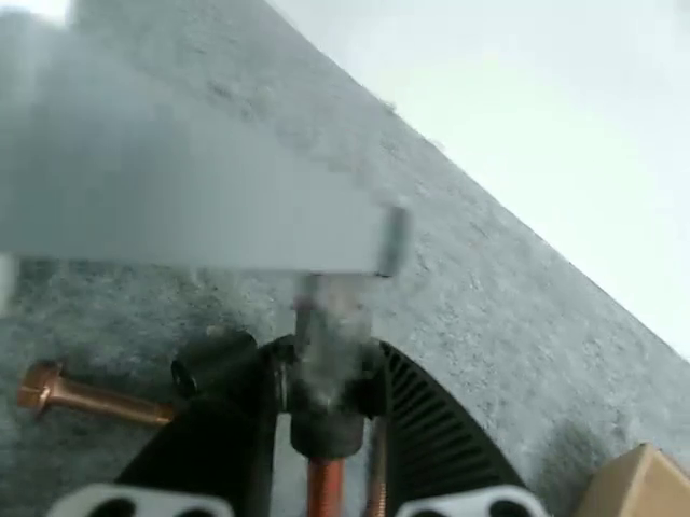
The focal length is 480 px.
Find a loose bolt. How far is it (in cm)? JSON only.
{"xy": [85, 397], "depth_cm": 17.4}
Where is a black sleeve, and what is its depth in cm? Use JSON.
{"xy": [325, 423], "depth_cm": 11.8}
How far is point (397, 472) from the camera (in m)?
0.084
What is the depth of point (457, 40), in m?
0.430
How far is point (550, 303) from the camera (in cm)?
38.2
